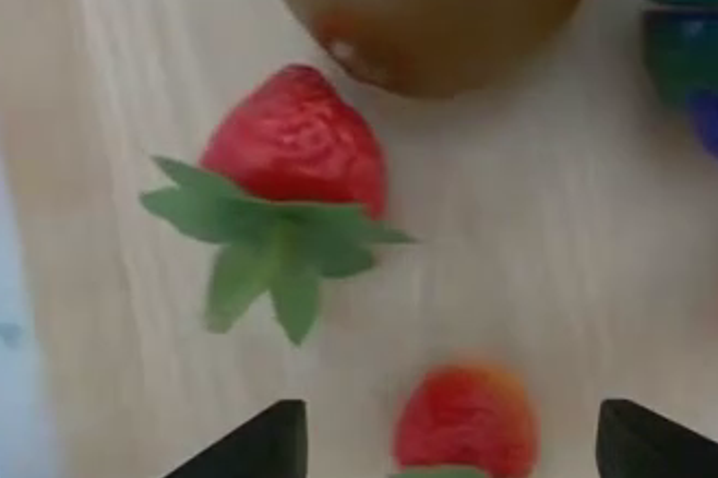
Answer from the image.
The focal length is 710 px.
[request] If this image had been mistakenly mirrored left-to-right, on which side of the small red cherry at <468, 422> would the strawberry at <291, 162> appear, right or left?
a) right
b) left
[reply] a
[request] Counting sideways only, which of the strawberry at <291, 162> or the small red cherry at <468, 422> sits farther from the right side of the frame?
a) the small red cherry
b) the strawberry
[reply] b
